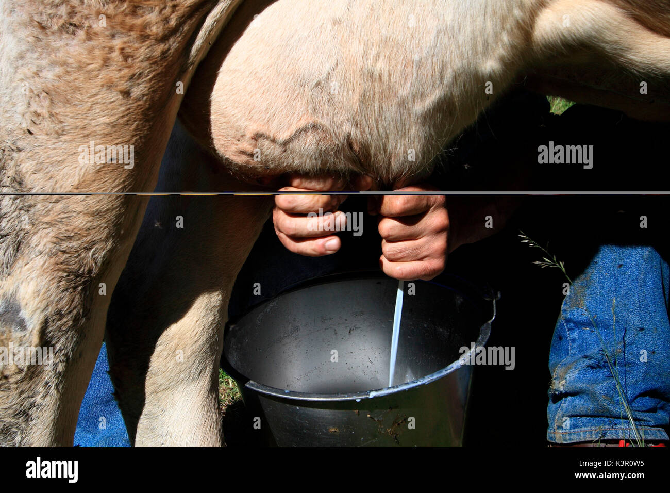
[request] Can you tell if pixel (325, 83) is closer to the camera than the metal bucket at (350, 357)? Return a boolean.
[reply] True
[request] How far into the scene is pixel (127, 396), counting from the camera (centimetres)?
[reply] 78.3
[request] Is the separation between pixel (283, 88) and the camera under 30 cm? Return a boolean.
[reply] False
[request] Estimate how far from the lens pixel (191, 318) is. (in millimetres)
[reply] 783
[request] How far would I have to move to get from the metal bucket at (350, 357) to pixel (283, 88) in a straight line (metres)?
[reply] 0.433
